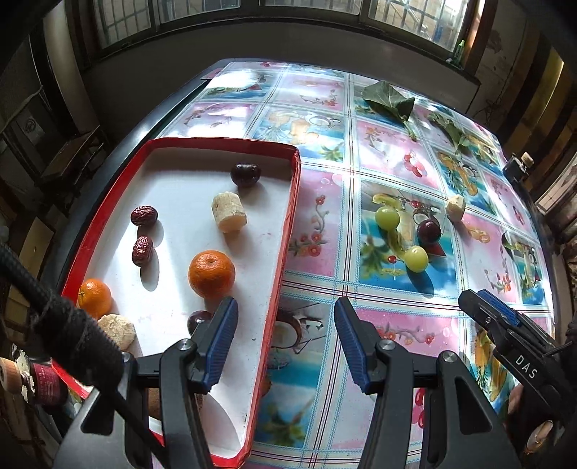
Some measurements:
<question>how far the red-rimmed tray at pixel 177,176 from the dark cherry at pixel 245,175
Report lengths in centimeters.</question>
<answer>9.3</answer>
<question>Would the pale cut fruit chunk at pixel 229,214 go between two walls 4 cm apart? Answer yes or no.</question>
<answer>Yes</answer>
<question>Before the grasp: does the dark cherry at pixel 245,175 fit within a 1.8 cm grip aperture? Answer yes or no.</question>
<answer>No</answer>
